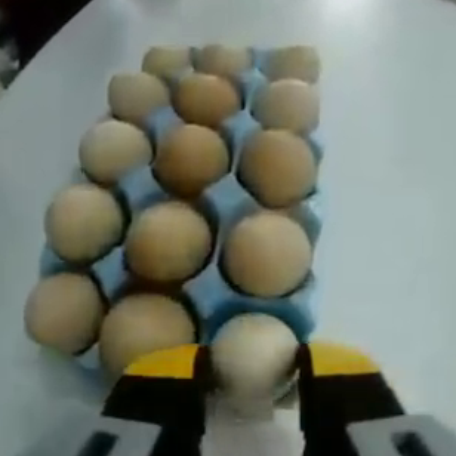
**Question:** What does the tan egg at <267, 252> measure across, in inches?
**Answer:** Close to 1.5 in.

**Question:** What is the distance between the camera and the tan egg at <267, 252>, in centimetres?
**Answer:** 12.8 cm.

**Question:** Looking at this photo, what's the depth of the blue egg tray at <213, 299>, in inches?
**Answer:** 5.2 in from the camera.

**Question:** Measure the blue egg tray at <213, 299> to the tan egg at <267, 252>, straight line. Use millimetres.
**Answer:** Somewhere around 32 mm.

